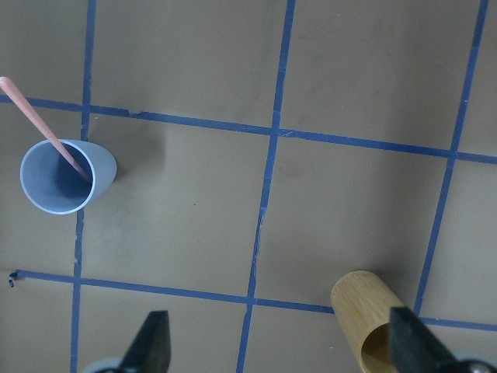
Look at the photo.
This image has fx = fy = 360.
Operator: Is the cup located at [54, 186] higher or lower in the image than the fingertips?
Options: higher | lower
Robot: higher
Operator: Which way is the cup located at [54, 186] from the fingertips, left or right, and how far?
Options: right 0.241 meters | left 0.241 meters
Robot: left 0.241 meters
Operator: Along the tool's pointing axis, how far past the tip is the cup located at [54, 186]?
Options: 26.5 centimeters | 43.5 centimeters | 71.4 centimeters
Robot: 26.5 centimeters
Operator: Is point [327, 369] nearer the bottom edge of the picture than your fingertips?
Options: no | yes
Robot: yes
